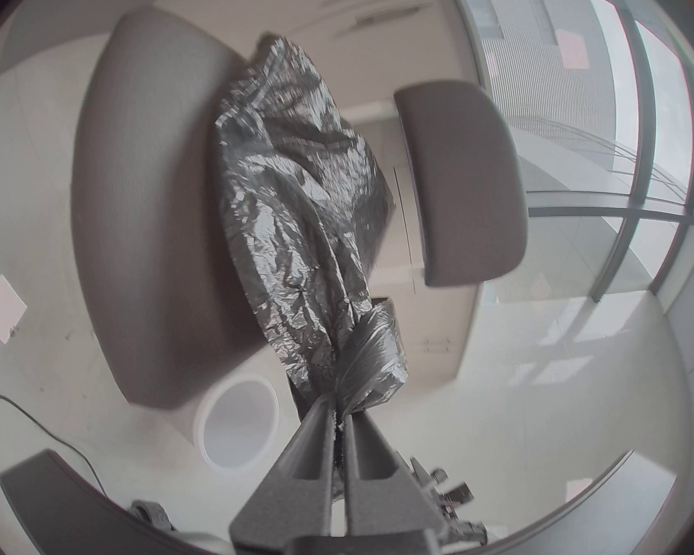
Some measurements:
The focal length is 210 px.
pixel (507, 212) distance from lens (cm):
31
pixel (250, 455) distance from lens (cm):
37
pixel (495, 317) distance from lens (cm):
135
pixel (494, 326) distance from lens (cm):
131
